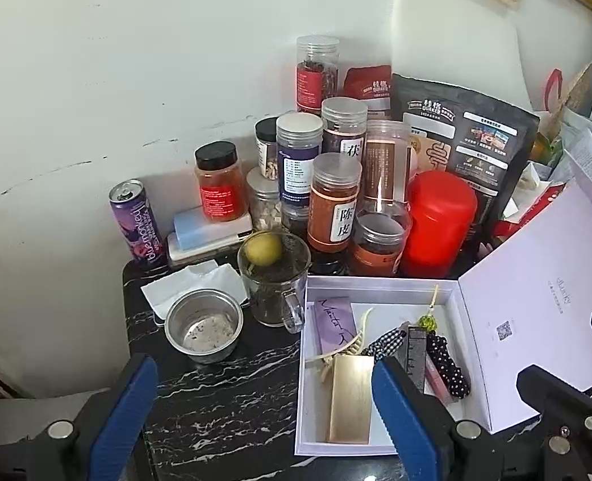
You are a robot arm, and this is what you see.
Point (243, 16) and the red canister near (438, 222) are 37.5 centimetres apart.
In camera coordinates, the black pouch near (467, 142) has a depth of 47.0 centimetres.
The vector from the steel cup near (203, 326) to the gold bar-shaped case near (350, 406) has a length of 23.1 centimetres.
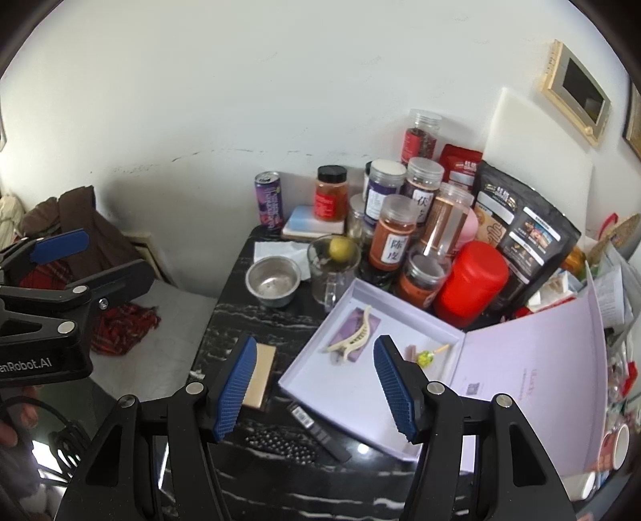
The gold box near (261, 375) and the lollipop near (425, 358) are 26.0 centimetres apart.
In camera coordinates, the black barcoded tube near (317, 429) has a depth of 29.4 centimetres.
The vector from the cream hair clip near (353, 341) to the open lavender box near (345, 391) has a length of 8.1 centimetres.
